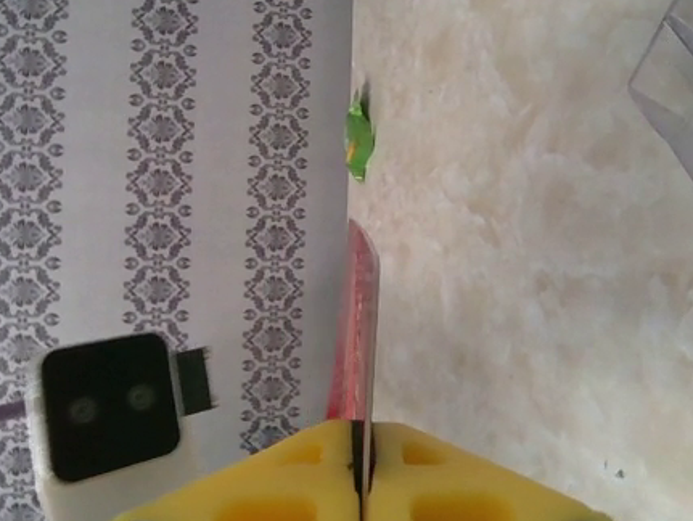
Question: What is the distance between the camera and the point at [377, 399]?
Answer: 62.6 cm.

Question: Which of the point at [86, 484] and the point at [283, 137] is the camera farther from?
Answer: The point at [283, 137].

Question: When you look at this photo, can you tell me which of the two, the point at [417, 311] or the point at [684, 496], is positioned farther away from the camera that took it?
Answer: The point at [417, 311].

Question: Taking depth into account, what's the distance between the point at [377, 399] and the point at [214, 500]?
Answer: 56.8 cm.

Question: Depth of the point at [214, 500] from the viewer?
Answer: 7.1 cm.

